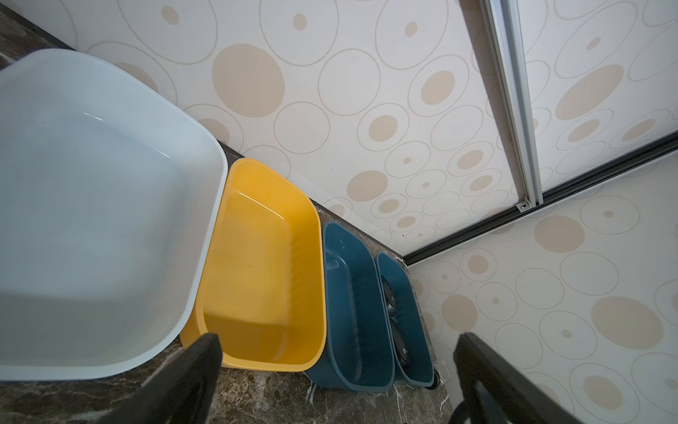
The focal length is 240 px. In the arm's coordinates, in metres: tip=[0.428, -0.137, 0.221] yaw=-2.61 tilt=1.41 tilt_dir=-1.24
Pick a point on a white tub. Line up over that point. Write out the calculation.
White tub: at (114, 170)
Where the gripper would land: (131, 418)
Error right in the picture ~ -0.125 m
Error up in the picture ~ 0.176 m
Picture right, in the arm's axes = (cos(yaw), sin(yaw)) = (cos(-2.61), sin(-2.61)) = (-0.862, -0.507)
Picture up, in the arm's axes = (-sin(yaw), cos(yaw)) = (0.507, -0.862)
Move = error right * picture right + error up * picture up = -0.125 * (-0.862, -0.507) + 0.176 * (0.507, -0.862) = (0.197, -0.088) m
Goal = tip + move = (0.428, -0.137) + (0.197, -0.088) = (0.625, -0.225) m
Distance to move = sqrt(0.197**2 + (-0.088)**2) = 0.216 m
Already lined up (within 0.02 m)? 0.216 >= 0.02, so no
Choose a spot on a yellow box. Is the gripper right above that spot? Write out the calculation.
Yellow box: at (260, 299)
Where the gripper would land: (131, 418)
Error right in the picture ~ 0.080 m
Error up in the picture ~ 0.127 m
Picture right, in the arm's axes = (cos(yaw), sin(yaw)) = (cos(-2.61), sin(-2.61)) = (-0.862, -0.507)
Picture up, in the arm's axes = (-sin(yaw), cos(yaw)) = (0.507, -0.862)
Move = error right * picture right + error up * picture up = 0.080 * (-0.862, -0.507) + 0.127 * (0.507, -0.862) = (-0.005, -0.150) m
Goal = tip + move = (0.428, -0.137) + (-0.005, -0.150) = (0.423, -0.287) m
Distance to move = sqrt((-0.005)**2 + (-0.150)**2) = 0.150 m
Lined up (within 0.02 m)? 0.150 >= 0.02, so no
